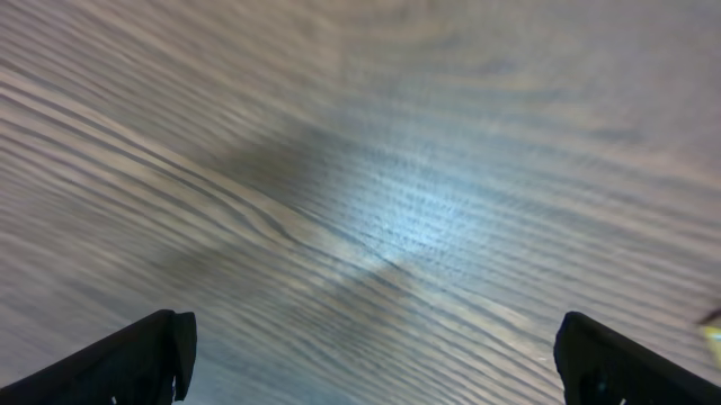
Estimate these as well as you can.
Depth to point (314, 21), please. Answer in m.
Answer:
0.186
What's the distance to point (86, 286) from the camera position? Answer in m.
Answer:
0.166
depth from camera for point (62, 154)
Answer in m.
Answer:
0.168
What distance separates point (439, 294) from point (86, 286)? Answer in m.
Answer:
0.166
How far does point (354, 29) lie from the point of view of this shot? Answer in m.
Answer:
0.188
